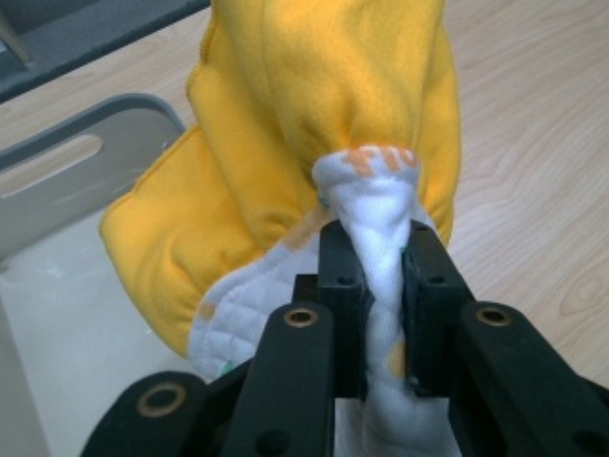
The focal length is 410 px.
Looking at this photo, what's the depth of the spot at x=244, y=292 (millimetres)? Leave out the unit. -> 131
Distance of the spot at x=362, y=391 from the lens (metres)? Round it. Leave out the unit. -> 0.08
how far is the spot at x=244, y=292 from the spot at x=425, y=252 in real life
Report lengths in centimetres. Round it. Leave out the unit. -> 6
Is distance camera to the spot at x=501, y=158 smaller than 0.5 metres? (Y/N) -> Y
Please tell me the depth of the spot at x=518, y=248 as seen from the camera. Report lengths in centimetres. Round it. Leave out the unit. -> 32
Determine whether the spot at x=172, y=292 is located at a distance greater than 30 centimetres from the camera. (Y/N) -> N
